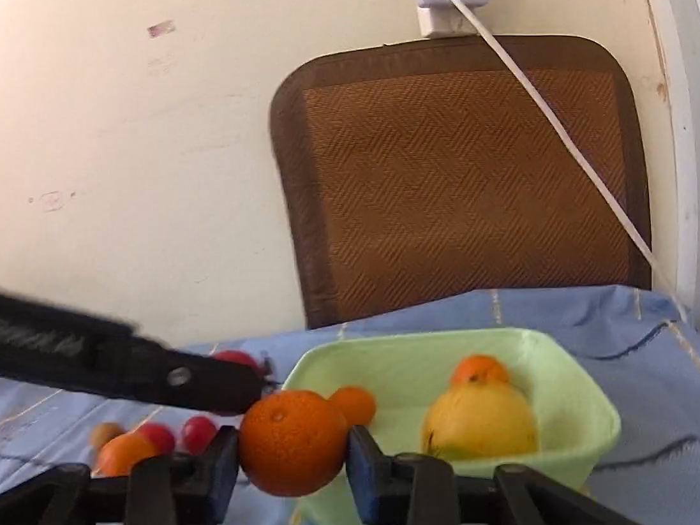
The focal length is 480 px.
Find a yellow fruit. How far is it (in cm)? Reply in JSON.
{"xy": [480, 425], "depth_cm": 20.6}
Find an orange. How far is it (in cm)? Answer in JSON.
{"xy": [292, 441], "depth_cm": 13.0}
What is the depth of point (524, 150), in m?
0.399
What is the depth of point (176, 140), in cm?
49.8
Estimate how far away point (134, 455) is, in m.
0.274
